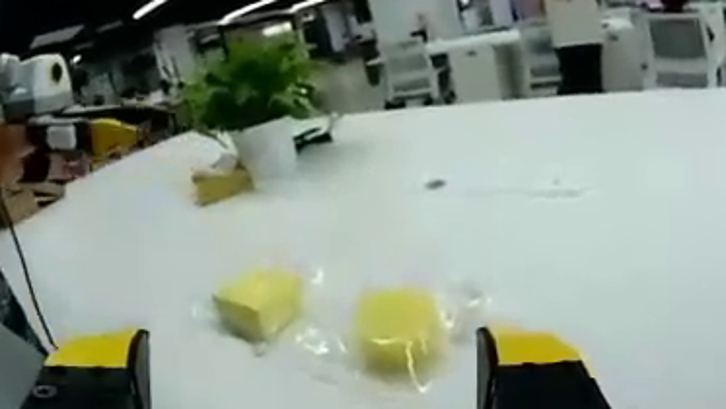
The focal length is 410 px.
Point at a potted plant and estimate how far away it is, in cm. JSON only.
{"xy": [250, 96], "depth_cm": 87.3}
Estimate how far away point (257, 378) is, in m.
0.345
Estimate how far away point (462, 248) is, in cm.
47.0
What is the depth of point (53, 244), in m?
0.873
